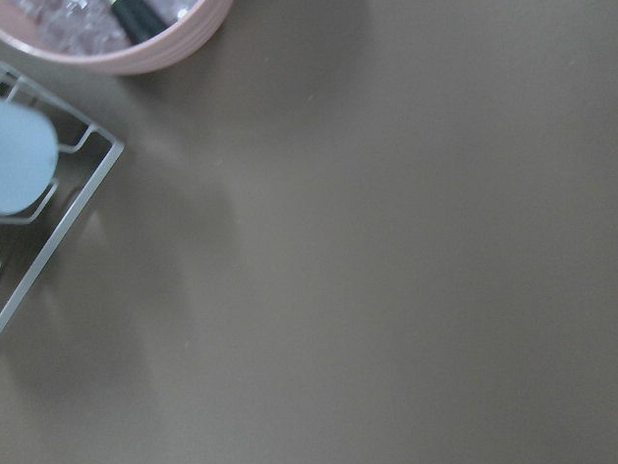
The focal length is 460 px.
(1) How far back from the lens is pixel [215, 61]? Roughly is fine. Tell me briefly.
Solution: The camera is separated from pixel [215, 61] by 14 in.
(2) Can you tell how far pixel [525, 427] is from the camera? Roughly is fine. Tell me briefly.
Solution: From the viewpoint of this photo, pixel [525, 427] is 13 in away.
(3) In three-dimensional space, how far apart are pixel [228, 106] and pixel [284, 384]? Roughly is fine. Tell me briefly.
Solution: The 3D distance between pixel [228, 106] and pixel [284, 384] comes to 9 in.
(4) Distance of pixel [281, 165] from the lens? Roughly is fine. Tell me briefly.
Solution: The z-distance from the camera to pixel [281, 165] is 14 in.
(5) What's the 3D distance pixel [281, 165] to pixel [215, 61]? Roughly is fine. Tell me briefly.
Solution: A straight line from pixel [281, 165] to pixel [215, 61] would be 4 in long.
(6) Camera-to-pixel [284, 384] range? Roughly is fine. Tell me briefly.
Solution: Pixel [284, 384] lies at roughly 14 in from the camera.
